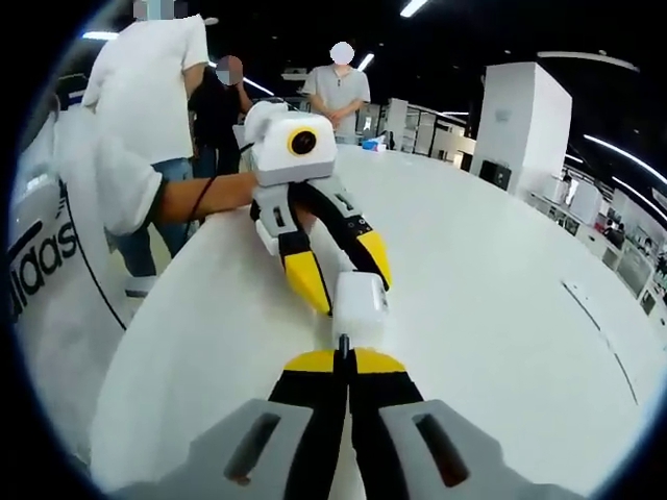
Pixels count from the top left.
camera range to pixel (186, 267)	0.192 metres
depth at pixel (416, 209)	0.417 metres
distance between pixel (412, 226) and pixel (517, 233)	0.311 metres
